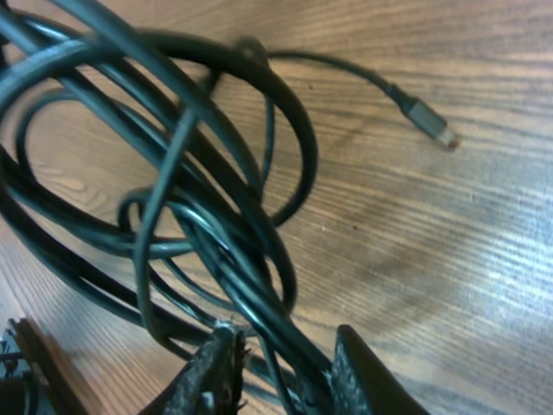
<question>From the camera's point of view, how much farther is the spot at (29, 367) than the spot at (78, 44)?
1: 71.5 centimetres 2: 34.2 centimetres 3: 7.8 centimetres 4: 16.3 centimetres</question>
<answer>2: 34.2 centimetres</answer>
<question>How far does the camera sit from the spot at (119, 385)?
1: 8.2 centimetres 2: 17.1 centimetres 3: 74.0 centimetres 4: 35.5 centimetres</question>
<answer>4: 35.5 centimetres</answer>
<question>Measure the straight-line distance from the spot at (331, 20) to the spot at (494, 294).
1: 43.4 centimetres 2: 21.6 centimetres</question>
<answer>2: 21.6 centimetres</answer>
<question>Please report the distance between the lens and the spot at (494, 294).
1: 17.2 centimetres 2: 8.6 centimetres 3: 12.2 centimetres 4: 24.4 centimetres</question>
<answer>1: 17.2 centimetres</answer>
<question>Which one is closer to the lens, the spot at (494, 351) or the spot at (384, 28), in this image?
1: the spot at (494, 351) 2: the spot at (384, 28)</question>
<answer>1: the spot at (494, 351)</answer>
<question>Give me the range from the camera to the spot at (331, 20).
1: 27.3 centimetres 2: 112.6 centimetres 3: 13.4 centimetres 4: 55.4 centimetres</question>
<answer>1: 27.3 centimetres</answer>
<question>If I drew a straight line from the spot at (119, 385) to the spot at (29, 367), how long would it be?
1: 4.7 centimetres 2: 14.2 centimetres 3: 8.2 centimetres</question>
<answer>2: 14.2 centimetres</answer>
